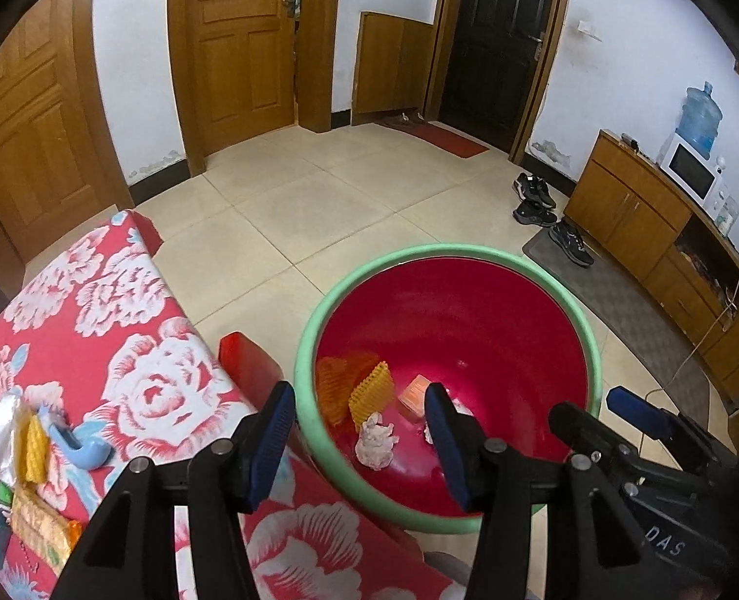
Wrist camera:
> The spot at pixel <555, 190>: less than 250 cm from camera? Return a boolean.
true
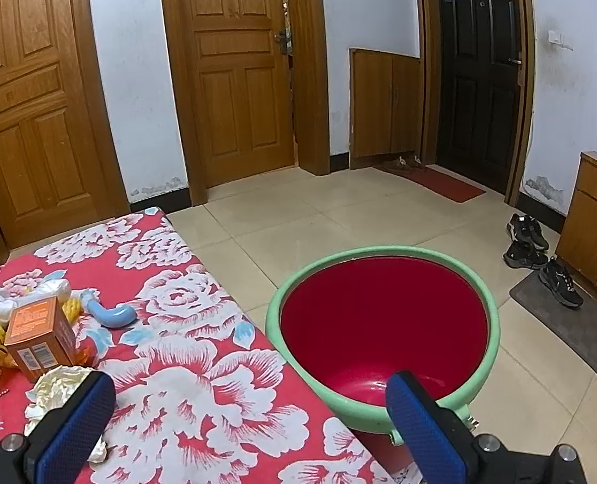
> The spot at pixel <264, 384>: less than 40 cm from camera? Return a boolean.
true
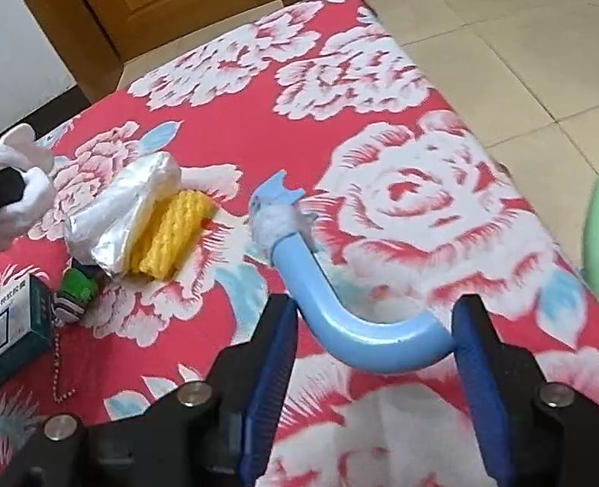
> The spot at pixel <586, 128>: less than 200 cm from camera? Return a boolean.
true
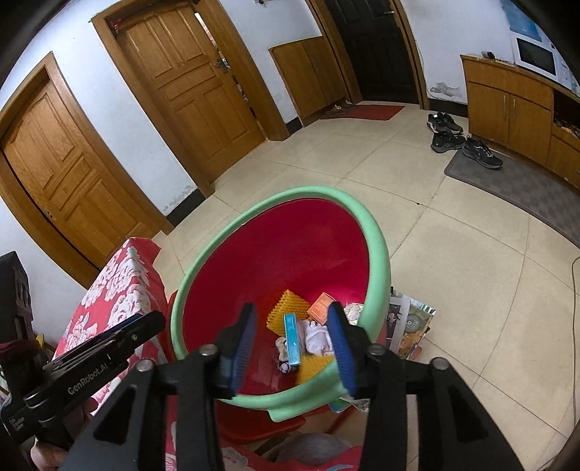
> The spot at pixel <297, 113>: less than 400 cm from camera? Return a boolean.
true
